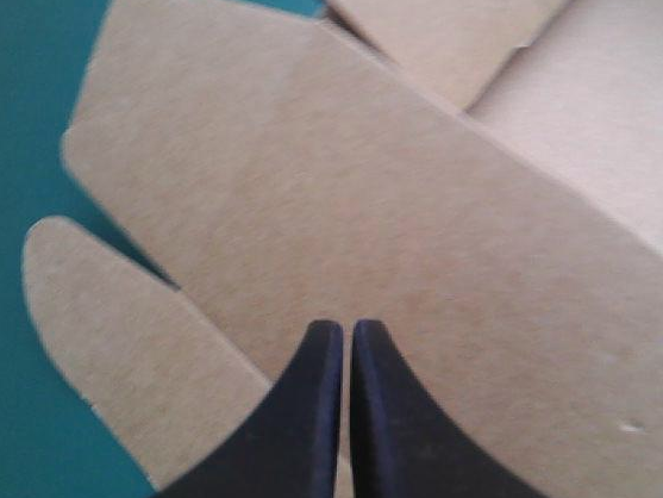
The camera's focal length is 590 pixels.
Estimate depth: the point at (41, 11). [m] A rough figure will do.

0.45 m

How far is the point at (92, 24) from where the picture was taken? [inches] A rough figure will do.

17 in

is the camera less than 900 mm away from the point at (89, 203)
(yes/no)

Yes

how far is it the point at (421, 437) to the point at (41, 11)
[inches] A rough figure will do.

19 in

